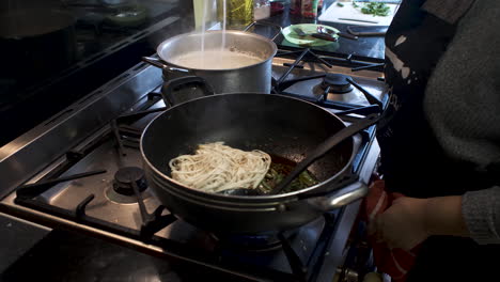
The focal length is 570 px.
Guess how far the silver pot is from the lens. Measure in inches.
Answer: 38.7 inches
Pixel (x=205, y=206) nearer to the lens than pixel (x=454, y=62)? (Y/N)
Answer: Y
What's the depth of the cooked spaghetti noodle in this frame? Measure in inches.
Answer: 35.3 inches
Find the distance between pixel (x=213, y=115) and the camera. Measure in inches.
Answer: 38.1 inches
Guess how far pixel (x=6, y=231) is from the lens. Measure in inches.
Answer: 33.4 inches
